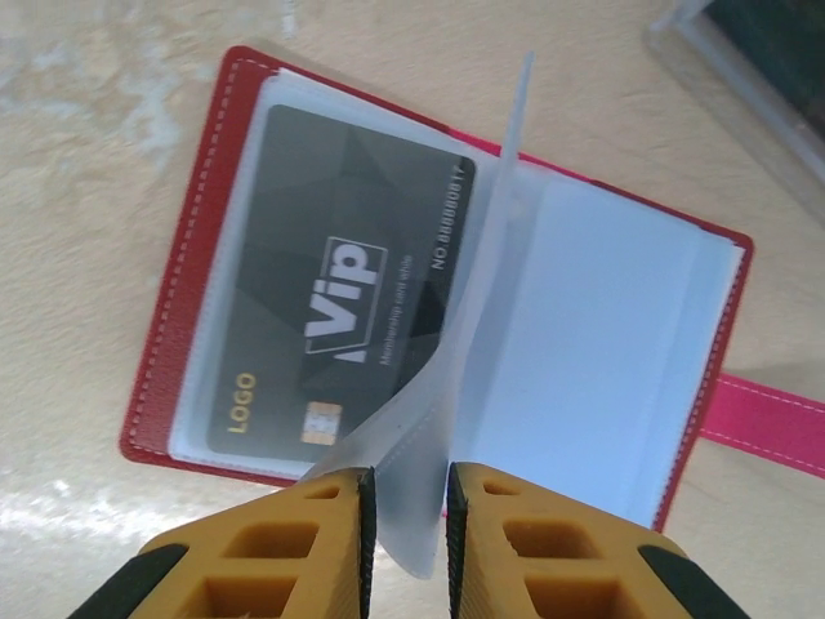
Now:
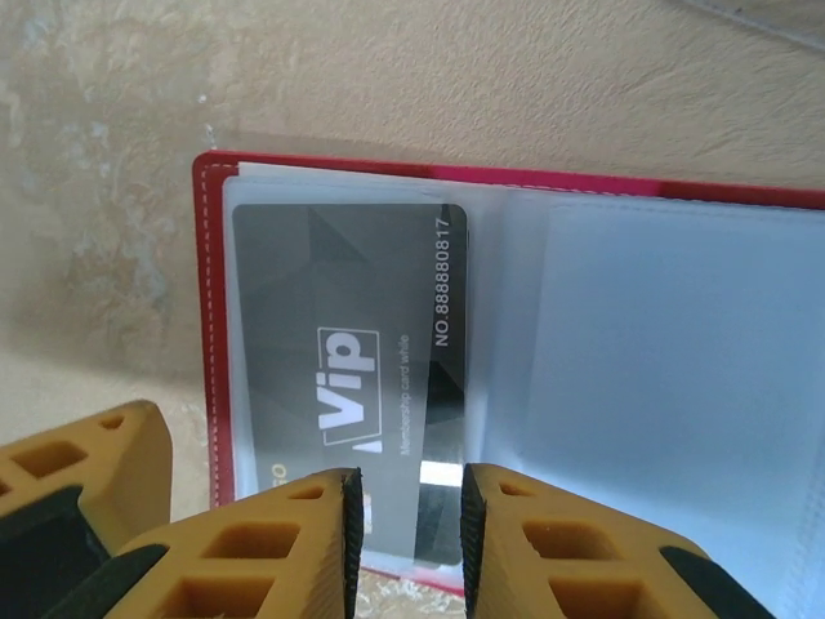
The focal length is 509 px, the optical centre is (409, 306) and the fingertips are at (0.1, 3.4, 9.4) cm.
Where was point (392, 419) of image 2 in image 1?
[380, 331]
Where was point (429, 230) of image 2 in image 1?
[446, 173]
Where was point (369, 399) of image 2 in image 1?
[363, 310]
